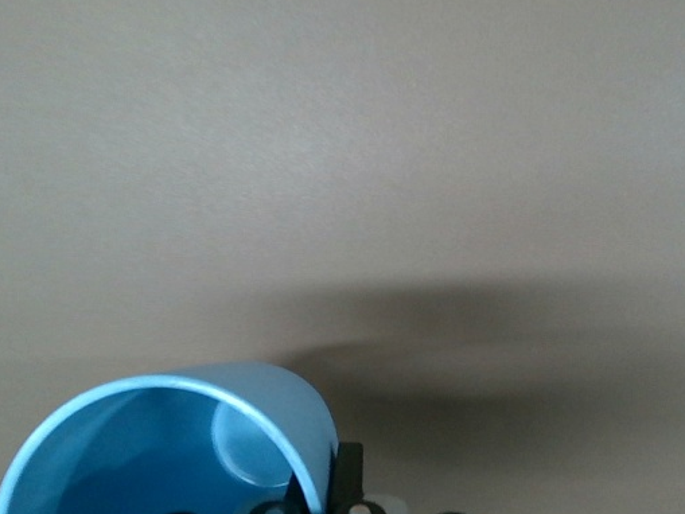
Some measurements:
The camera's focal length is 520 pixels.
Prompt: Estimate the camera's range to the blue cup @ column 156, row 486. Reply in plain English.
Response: Looks like 7.0 inches.

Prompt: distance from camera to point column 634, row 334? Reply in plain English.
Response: I'd say 10.1 inches.

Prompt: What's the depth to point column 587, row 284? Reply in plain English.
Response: The depth is 10.1 inches.

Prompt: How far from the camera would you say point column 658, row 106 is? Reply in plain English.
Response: I'd estimate 9.7 inches.

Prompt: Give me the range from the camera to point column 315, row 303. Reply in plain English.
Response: Looks like 10.2 inches.

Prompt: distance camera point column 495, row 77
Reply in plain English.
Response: Maybe 9.7 inches.

